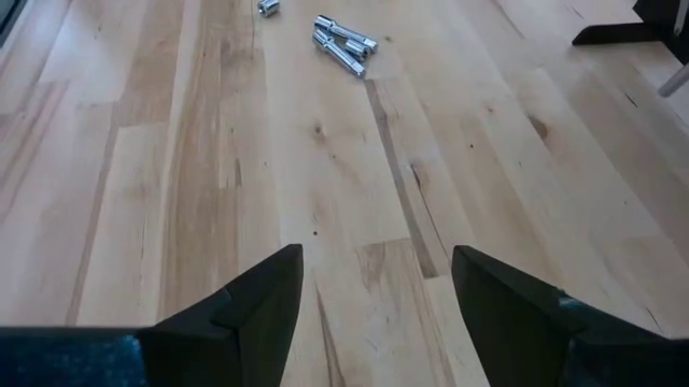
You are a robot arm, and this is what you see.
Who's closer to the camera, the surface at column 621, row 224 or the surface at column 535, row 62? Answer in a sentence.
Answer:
For the surface at column 621, row 224 versus the surface at column 535, row 62, closer to the camera is the surface at column 621, row 224.
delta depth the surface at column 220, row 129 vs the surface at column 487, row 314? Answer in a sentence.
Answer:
In this image, the surface at column 220, row 129 is behind the surface at column 487, row 314 by roughly 21.3 centimetres.
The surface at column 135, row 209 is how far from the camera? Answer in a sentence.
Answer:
Relative to the camera, the surface at column 135, row 209 sits at a depth of 25.7 centimetres.
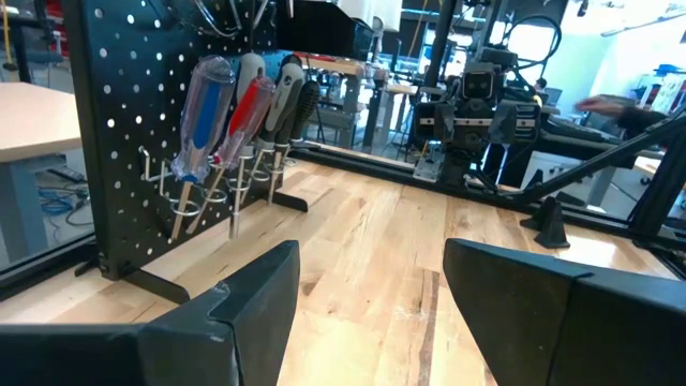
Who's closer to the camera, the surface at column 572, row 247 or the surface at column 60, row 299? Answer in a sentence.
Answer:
For the surface at column 572, row 247 versus the surface at column 60, row 299, closer to the camera is the surface at column 60, row 299.
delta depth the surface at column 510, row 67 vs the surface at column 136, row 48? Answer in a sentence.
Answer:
In this image, the surface at column 510, row 67 is behind the surface at column 136, row 48 by roughly 27.9 centimetres.
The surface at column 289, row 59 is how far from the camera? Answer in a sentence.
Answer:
Relative to the camera, the surface at column 289, row 59 sits at a depth of 41.3 centimetres.
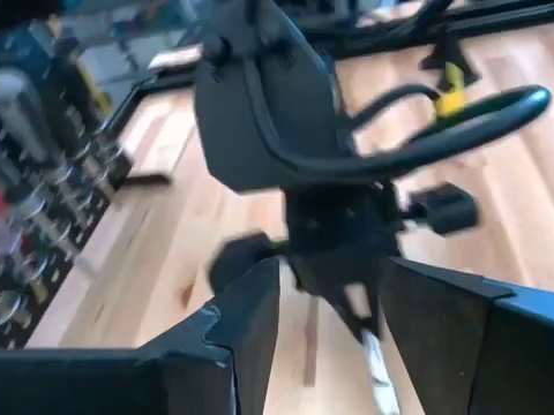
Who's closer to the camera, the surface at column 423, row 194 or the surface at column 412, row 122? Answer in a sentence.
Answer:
For the surface at column 423, row 194 versus the surface at column 412, row 122, closer to the camera is the surface at column 423, row 194.
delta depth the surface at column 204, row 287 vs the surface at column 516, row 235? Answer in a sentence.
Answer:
In this image, the surface at column 204, row 287 is behind the surface at column 516, row 235 by roughly 5.6 centimetres.
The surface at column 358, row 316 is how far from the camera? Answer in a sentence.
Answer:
Relative to the camera, the surface at column 358, row 316 sits at a depth of 26.3 centimetres.
